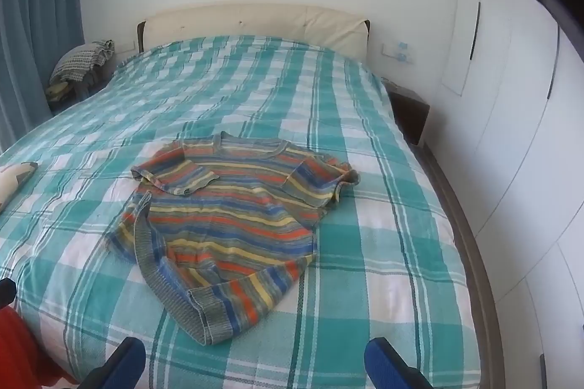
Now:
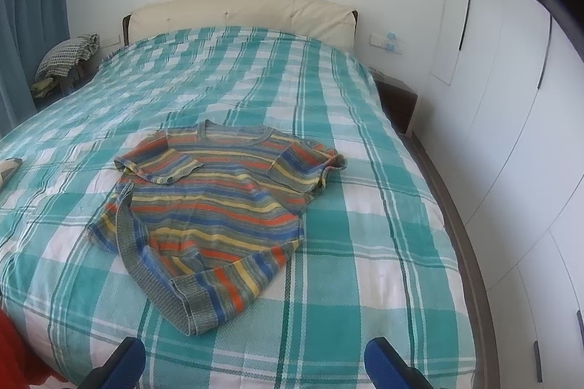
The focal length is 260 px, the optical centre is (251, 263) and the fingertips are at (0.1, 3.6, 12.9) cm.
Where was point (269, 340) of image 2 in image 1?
[280, 351]
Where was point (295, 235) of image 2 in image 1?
[309, 249]
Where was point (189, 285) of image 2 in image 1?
[206, 297]
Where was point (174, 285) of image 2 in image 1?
[191, 296]
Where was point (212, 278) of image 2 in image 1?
[228, 291]
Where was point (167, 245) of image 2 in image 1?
[184, 257]
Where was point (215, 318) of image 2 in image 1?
[230, 329]
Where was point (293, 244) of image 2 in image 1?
[306, 258]
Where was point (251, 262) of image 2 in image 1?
[266, 275]
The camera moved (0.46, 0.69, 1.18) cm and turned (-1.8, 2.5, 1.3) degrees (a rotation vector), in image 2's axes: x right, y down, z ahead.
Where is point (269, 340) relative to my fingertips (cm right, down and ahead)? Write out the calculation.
In image 1: (280, 351)
Lens distortion: small
Corrected for the turn = (280, 351) rotated by (1.8, -2.5, -1.3) degrees = (270, 341)
Shift in x = 270 - 269 = 1 px, too small to triangulate
Depth by eye ~ 29.2 cm
Right of the camera ~ 2.0 cm
Down from the camera ~ 9.0 cm
From the fingertips = (right, down, depth) - fingertips = (2.0, 9.0, 29.2) - (0.1, 3.6, 12.9) = (1.9, 5.4, 16.3) cm
Between the fingers? no
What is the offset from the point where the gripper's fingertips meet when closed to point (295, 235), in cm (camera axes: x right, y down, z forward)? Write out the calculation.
In image 1: (309, 249)
Lens distortion: small
Corrected for the turn = (309, 249) rotated by (1.8, -2.5, -1.3) degrees = (297, 240)
Shift in y = 240 - 235 = 5 px, too small to triangulate
Depth by eye ~ 35.5 cm
Right of the camera = (x - centre x) * depth / focal length = (295 - 251) * 35.5 / 260 = 6.0 cm
Down from the camera = (y - centre y) * depth / focal length = (235 - 263) * 35.5 / 260 = -3.8 cm
From the fingertips = (right, down, depth) - fingertips = (6.0, -3.8, 35.5) - (0.1, 3.6, 12.9) = (5.9, -7.4, 22.6) cm
Between the fingers? no
